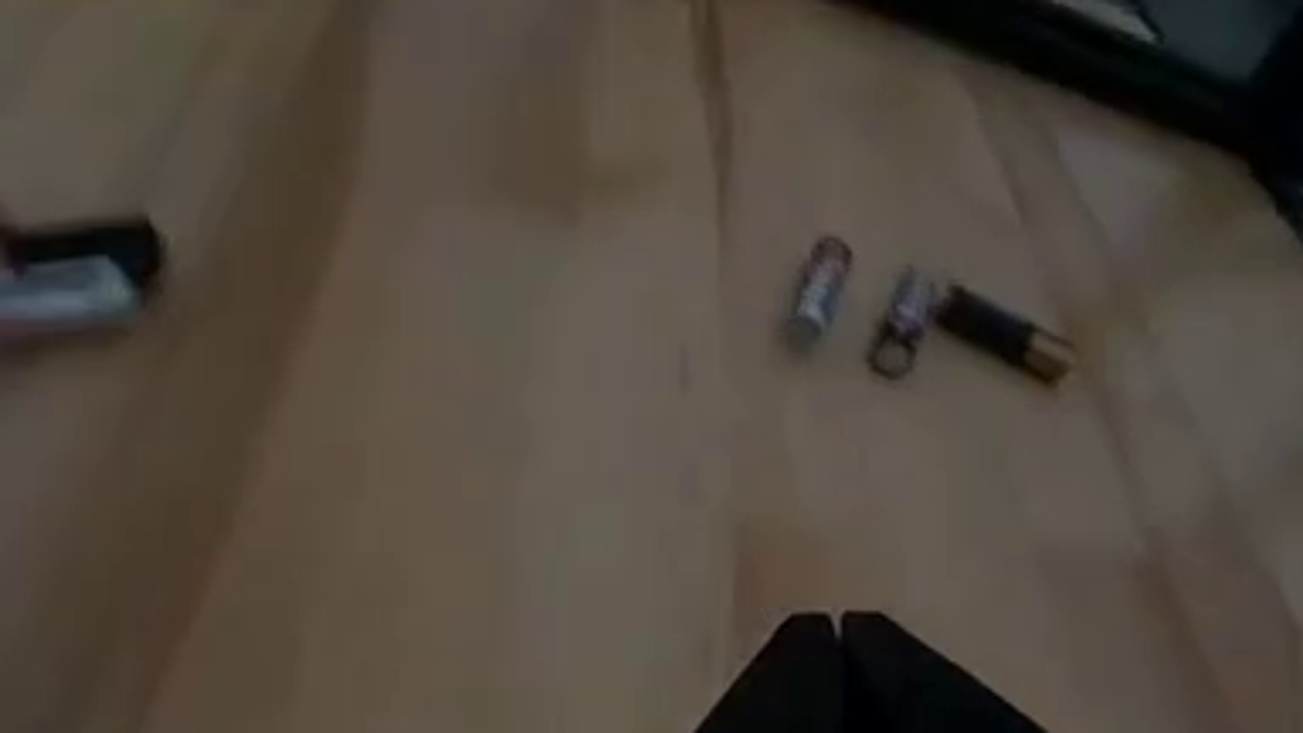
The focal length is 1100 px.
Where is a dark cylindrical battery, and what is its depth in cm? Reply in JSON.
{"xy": [978, 320], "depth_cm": 37.0}
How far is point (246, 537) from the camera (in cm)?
22.1
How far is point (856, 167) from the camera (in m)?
0.435
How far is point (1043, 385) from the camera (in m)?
0.374
